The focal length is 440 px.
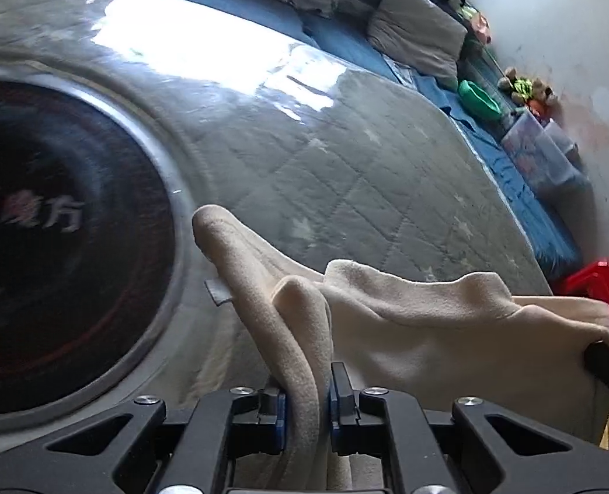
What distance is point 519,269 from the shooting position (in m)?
0.494

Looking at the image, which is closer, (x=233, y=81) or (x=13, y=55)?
(x=13, y=55)

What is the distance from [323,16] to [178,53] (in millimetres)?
1715

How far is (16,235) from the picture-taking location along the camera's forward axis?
190 millimetres

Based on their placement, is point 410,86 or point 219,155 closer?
point 219,155

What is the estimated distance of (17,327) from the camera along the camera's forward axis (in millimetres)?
166

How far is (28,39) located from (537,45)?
2712 mm

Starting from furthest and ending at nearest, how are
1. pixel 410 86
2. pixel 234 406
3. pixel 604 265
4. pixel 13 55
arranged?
pixel 410 86 > pixel 604 265 > pixel 13 55 > pixel 234 406

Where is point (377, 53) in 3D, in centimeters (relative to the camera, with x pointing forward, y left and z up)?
(190.3, -34.4, 92.5)

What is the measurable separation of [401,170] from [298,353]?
358 mm

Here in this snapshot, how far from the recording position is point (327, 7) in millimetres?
1796

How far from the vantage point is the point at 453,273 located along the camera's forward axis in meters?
0.389

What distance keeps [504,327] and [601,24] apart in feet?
8.533

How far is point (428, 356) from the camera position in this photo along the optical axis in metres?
0.192

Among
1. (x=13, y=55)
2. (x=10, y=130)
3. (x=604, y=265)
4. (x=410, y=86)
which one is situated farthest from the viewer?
(x=410, y=86)

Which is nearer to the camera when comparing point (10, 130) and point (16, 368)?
point (16, 368)

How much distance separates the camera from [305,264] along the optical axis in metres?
0.288

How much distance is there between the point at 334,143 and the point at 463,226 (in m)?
0.176

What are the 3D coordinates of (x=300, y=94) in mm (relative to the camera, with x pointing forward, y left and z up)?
(436, 4, 160)

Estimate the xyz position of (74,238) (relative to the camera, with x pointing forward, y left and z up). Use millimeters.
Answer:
(209, 123, 6)

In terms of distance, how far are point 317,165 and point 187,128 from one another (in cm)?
11.8

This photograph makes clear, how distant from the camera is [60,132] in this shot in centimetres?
24.2

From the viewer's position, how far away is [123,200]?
0.242 metres
